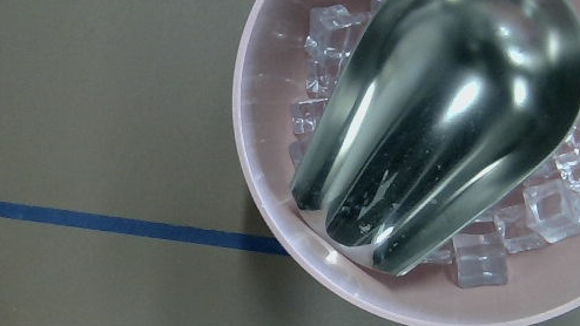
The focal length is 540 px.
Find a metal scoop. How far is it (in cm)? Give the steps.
Position in the image: (463, 86)
Edge pixels: (364, 35), (558, 143)
Apparent size = √((558 - 364)² + (143 - 35)²) = 222 px
Real size ≈ 9.9 cm
Distance from the camera = focal length × real size / apparent size = 540 × 9.9 / 222 = 24.1 cm
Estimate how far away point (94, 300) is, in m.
0.341
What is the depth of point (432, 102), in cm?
24.8
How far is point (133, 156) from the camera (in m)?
0.339
